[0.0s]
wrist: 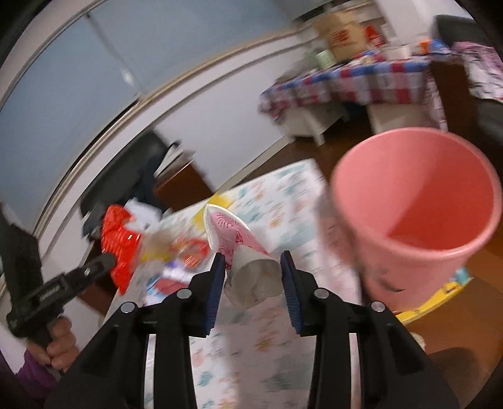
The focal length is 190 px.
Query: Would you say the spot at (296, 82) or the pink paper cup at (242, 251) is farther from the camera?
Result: the spot at (296, 82)
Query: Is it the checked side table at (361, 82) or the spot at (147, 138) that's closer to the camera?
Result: the checked side table at (361, 82)
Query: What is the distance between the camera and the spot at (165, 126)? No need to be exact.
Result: 1185 millimetres
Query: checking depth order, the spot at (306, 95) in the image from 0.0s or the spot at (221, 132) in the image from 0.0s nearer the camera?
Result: the spot at (306, 95) in the image from 0.0s
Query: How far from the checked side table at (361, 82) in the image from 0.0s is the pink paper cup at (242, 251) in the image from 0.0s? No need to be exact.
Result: 993 millimetres
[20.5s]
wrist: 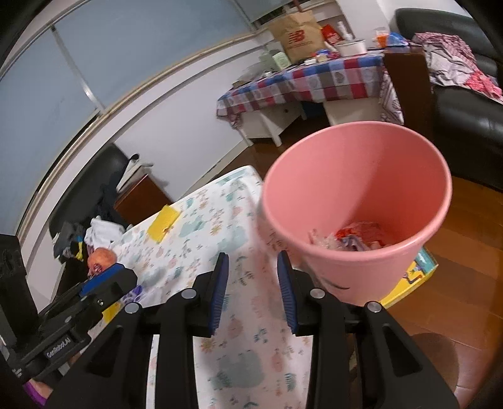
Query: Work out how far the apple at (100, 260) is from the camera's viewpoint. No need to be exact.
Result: 361 millimetres
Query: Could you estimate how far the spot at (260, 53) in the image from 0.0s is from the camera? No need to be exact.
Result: 1227 millimetres
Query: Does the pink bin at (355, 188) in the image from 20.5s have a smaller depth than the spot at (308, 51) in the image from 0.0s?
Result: yes
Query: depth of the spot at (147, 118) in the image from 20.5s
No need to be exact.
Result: 1138 millimetres
